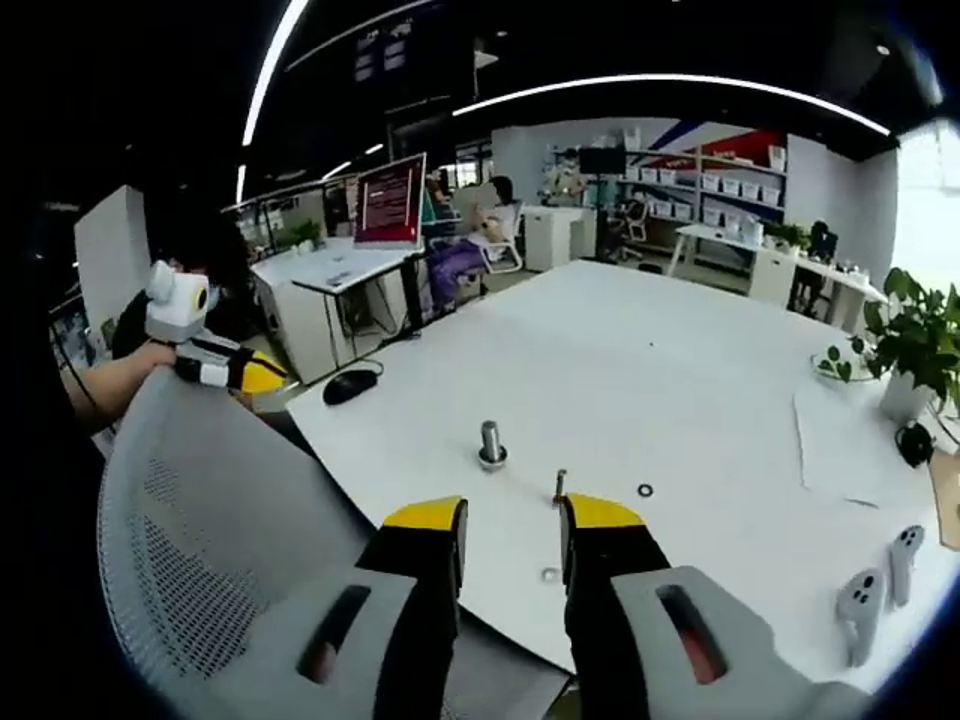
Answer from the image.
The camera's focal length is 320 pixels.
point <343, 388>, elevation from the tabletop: 2.3 centimetres
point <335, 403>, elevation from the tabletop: 0.0 centimetres
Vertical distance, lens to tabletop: 31.7 centimetres
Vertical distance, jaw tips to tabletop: 20.4 centimetres
